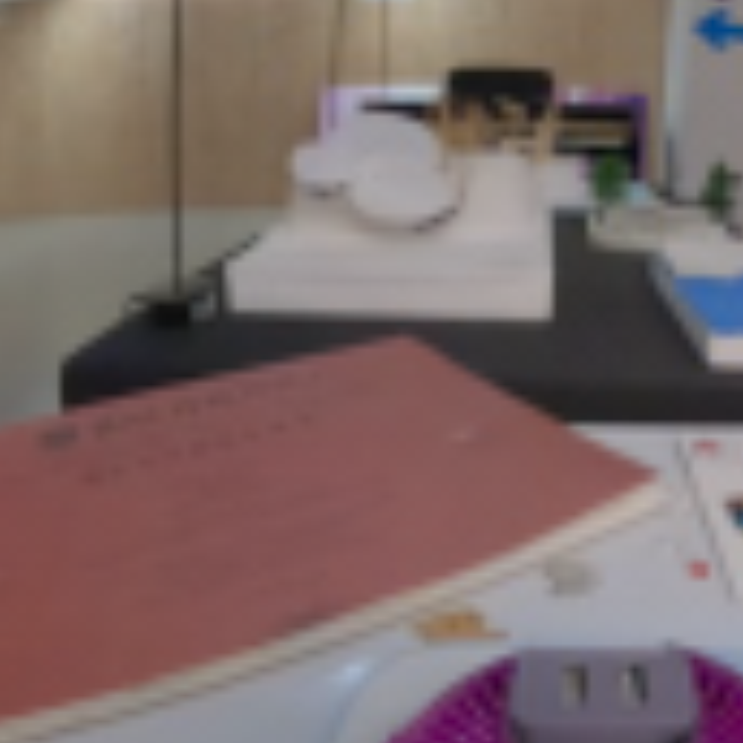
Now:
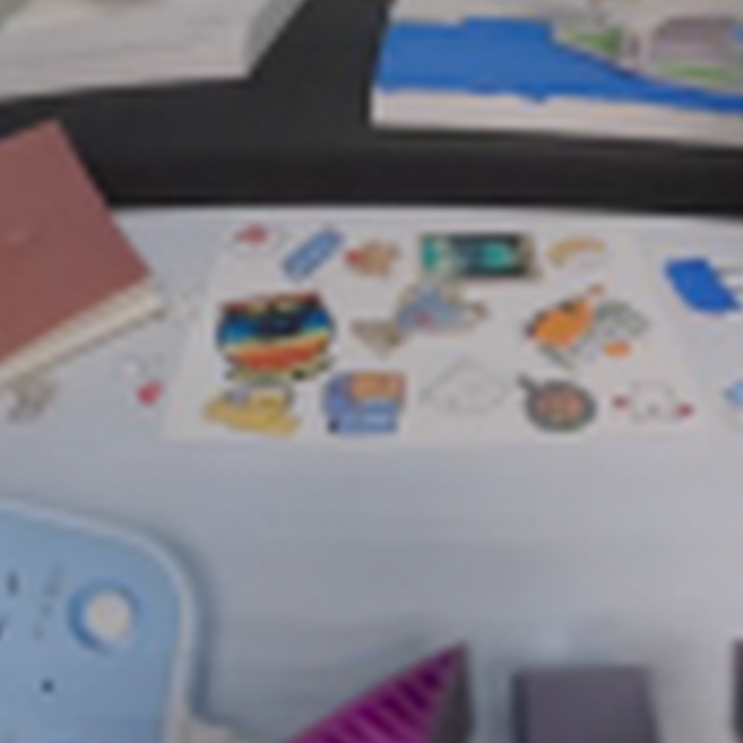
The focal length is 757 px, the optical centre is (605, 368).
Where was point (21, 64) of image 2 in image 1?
[299, 280]
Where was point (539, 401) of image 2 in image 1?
out of view
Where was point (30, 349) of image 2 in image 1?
[557, 531]
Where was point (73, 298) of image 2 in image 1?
[578, 489]
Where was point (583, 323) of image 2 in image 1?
out of view
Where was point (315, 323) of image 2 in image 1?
out of view
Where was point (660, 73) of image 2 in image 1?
out of view
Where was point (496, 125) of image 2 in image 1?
out of view
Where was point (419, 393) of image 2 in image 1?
out of view
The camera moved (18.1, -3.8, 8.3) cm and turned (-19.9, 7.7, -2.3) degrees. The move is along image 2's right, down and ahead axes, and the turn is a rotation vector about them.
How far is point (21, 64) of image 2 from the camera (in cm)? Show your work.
Same point in image 1: (299, 280)
Lens distortion: too large to triangulate
Depth ≈ 51.5 cm
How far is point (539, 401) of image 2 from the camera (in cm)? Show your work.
Same point in image 1: out of view, so can't triangulate
Depth ≈ 30.3 cm
